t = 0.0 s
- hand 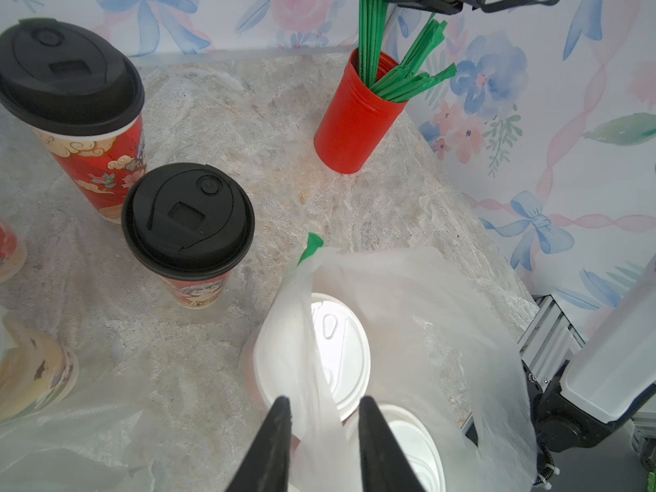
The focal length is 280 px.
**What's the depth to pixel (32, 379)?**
190 mm.

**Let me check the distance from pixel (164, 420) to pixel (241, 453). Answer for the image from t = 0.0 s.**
88 mm.

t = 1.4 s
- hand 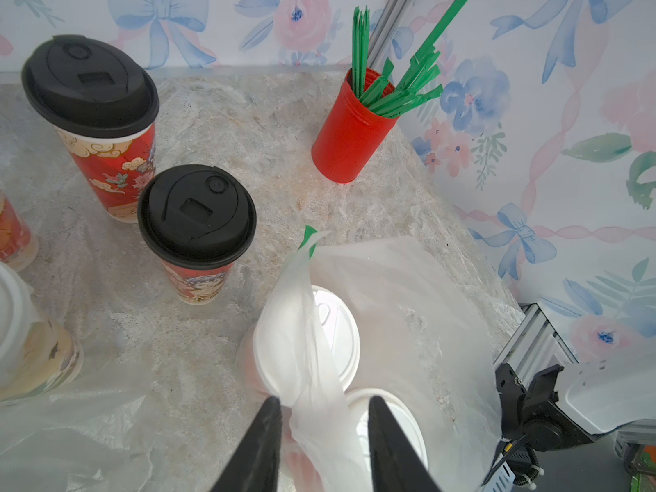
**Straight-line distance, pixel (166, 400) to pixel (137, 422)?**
29 mm.

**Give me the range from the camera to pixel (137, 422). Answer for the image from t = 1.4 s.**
285 mm.

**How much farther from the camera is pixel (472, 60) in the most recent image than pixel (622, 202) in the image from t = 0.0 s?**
113 mm.

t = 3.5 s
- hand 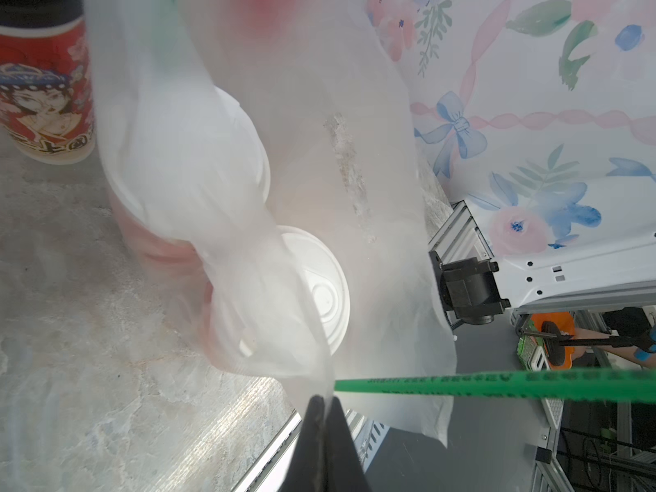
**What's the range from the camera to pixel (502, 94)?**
536 mm.

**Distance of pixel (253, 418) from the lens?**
303 mm.

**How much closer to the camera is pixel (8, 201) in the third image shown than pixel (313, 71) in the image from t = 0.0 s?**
343 mm.

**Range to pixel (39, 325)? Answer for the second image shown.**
182 mm.

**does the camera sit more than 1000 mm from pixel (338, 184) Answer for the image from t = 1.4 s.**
No.

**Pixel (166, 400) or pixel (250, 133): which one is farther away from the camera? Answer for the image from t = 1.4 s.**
Pixel (250, 133).

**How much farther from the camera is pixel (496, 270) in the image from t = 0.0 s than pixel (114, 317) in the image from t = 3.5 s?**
324 mm.

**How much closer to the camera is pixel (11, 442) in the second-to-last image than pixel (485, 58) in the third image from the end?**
315 mm.

